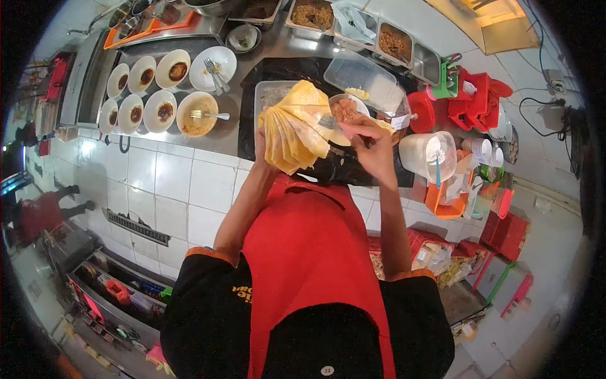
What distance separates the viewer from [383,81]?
571 mm

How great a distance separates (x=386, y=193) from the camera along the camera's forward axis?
36.7 centimetres

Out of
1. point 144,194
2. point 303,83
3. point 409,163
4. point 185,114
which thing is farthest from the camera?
point 144,194

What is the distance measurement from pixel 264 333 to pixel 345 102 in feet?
2.026

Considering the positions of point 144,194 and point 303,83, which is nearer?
point 303,83

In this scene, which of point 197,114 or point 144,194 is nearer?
point 197,114

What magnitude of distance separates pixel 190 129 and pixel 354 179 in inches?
23.94

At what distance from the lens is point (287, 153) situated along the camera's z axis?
1.093 ft

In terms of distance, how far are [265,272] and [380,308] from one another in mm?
180

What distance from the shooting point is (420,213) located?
1750 mm

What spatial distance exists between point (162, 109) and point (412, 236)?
7.351 feet

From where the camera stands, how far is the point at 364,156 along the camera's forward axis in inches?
13.72

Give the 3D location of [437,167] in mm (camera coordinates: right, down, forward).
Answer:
(479, -78, 544)

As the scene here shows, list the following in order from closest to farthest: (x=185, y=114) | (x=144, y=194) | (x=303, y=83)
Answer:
(x=303, y=83), (x=185, y=114), (x=144, y=194)

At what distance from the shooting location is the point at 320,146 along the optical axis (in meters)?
0.346

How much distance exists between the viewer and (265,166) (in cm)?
38.6

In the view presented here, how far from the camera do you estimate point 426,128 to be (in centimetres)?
67.7

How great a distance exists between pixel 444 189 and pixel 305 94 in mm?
699

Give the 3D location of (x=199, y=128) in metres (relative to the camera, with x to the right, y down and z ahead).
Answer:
(-0.343, -0.215, 0.587)

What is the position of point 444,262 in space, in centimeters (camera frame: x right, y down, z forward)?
(156.2, 77.1, 155.6)

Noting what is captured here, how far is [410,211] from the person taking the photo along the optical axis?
1.753 meters

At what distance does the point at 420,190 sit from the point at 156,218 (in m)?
2.069
